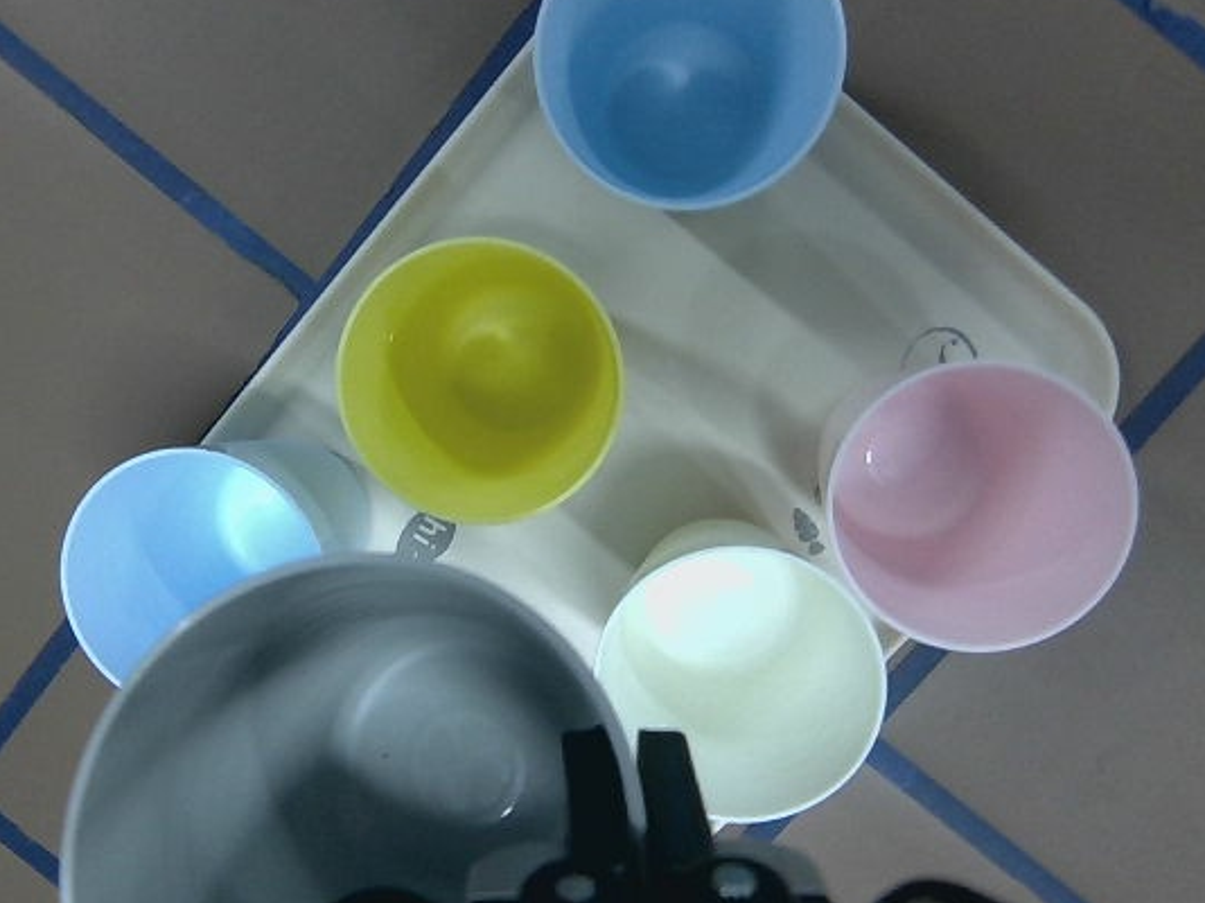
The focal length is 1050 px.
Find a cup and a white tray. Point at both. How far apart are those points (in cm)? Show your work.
Cup: at (689, 50), depth ~ 31.3 cm
White tray: at (754, 310), depth ~ 34.1 cm
Gap across the image ~ 7.9 cm
Depth gap = 34.1 - 31.3 = 2.8 cm
Straight-line distance = sqrt(gap across the image**2 + depth gap**2) = sqrt(7.9**2 + 2.8**2) = 8.4 cm
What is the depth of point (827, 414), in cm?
34.3
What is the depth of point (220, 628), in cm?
16.1
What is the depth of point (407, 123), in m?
0.347
